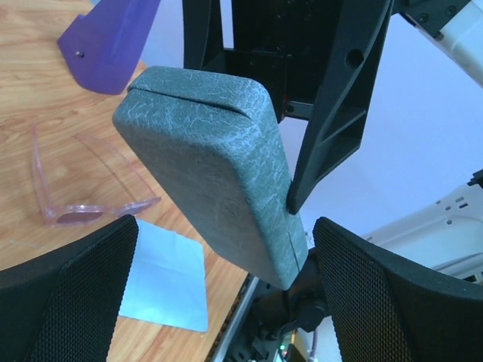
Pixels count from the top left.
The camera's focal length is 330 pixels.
By how much should the gripper move forward to bring its tips level with the blue cloth located at (163,297)?
a) 2.8in
b) 1.8in
=> a
Looking at the image, does the blue cloth located at (163,297) sit to the right of the end effector?
a) No
b) Yes
=> a
